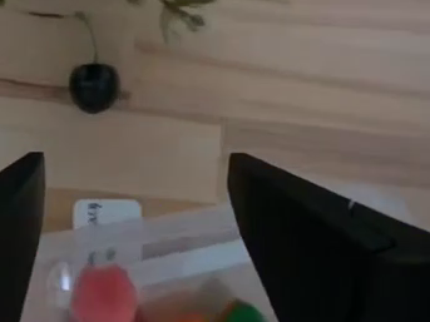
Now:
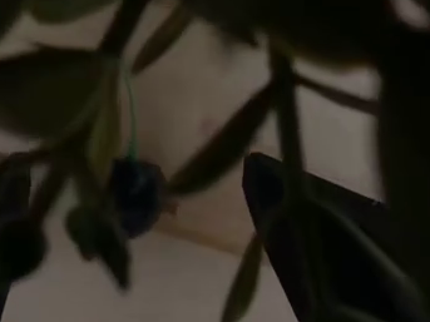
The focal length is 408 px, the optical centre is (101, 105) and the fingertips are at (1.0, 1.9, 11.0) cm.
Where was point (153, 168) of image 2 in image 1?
[112, 68]
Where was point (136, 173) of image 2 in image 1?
[101, 73]
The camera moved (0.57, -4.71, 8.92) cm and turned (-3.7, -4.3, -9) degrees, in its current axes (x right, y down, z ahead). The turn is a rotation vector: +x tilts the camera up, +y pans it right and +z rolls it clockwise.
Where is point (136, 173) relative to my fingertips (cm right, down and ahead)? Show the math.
In image 1: (101, 73)
Lens distortion: small
With the camera's turn undone = (101, 73) rotated by (3.7, 4.3, 9) degrees = (139, 49)
Parallax in y = 49 - 173 = -124 px
Pixels from centre = 49 - 105 = -56 px
Depth = (focal length * move down - pixels from centre * move ahead) / parallax = (408 * (-4.71) - (-56) * 8.92) / (-124) = (-1921.68 - (-499.52)) / (-124) = -1422.16 / (-124) = 11.5 cm
Right of the camera = (x - centre x) * depth / focal length = (136 - 101) * 11.5 / 408 = 1.0 cm
Down from the camera = (y - centre y) * depth / focal length = (173 - 105) * 11.5 / 408 = 1.9 cm
Offset = (right, down, depth) - fingertips = (1.0, 1.9, 11.5) - (1.0, 1.9, 11.0) = (0.0, 0.0, 0.5) cm
Would closing now pinch that exact spot? maybe
